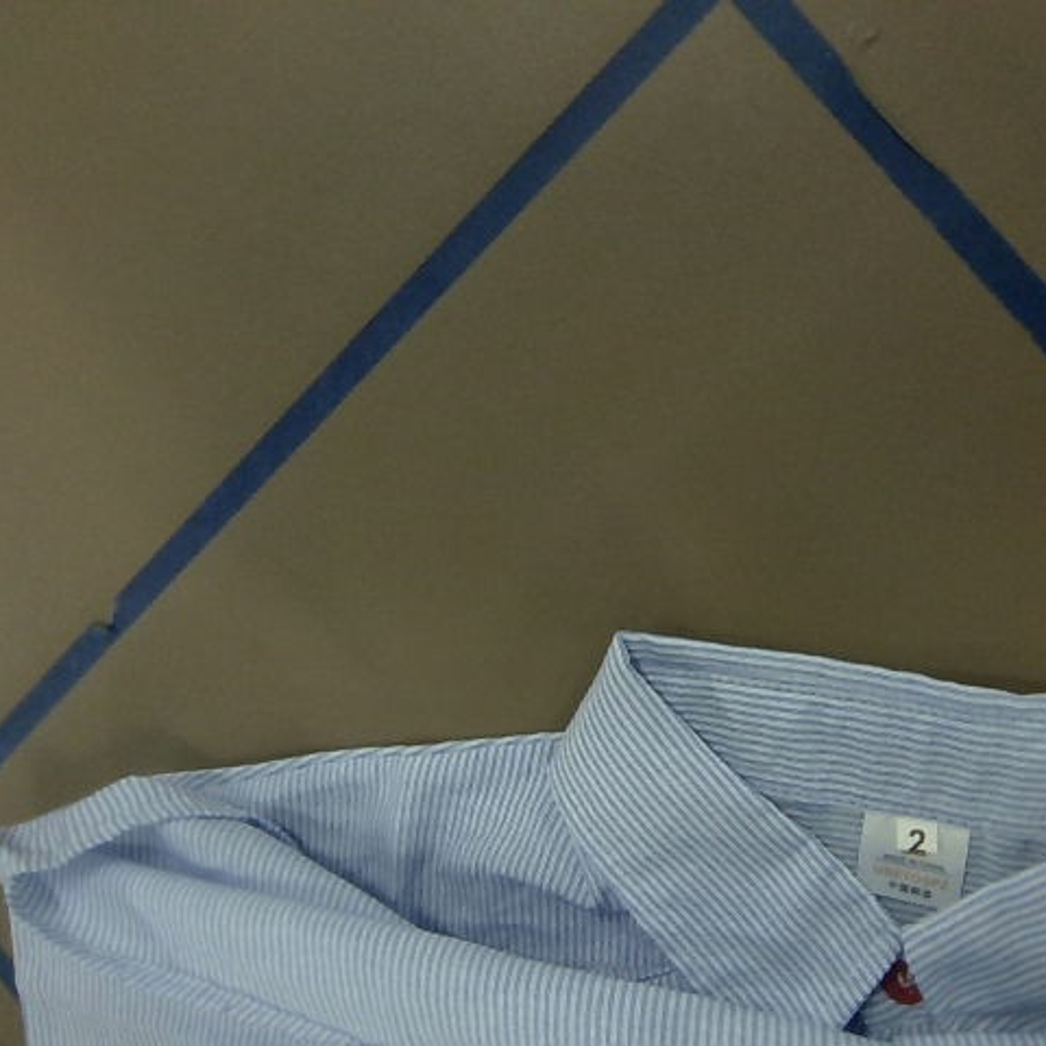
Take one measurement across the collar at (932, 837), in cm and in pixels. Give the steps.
Actual size ≈ 7.2 cm
Edge pixels: (913, 973), (954, 686)
Apparent size = √((954 - 913)² + (973 - 686)²) = 290 px
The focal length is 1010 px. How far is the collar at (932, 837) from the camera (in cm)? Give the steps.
Distance from the camera = focal length · actual size / apparent size = 1010 · 7.2 / 290 = 25.1 cm
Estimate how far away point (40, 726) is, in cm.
32.5
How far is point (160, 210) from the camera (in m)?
0.288
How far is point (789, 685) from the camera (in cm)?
25.8
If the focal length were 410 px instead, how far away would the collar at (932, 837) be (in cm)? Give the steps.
Distance from the camera = focal length · actual size / apparent size = 410 · 7.2 / 290 = 10.2 cm
